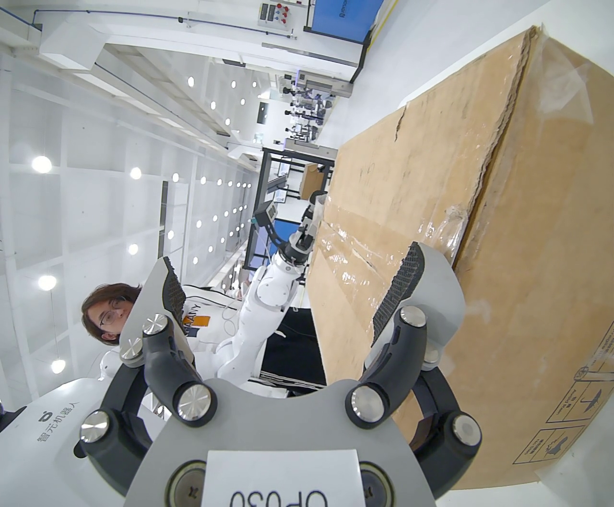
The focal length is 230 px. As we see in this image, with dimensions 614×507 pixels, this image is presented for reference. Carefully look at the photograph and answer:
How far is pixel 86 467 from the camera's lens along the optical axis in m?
0.304

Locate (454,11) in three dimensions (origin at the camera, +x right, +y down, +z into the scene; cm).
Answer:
(103.4, -148.6, 127.0)

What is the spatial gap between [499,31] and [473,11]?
355 mm

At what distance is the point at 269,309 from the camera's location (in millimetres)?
540

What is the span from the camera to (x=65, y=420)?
1.114ft

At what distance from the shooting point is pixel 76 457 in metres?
0.307

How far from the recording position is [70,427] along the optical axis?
0.334 metres

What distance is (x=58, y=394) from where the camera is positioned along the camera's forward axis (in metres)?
0.392

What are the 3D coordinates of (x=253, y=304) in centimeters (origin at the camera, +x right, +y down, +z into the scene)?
(-9.7, 13.9, 54.1)

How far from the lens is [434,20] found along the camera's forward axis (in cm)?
150.7

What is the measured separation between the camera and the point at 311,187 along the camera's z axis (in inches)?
56.87

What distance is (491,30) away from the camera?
0.963 meters

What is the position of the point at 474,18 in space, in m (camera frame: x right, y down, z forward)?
(1.009, -1.255, 1.088)
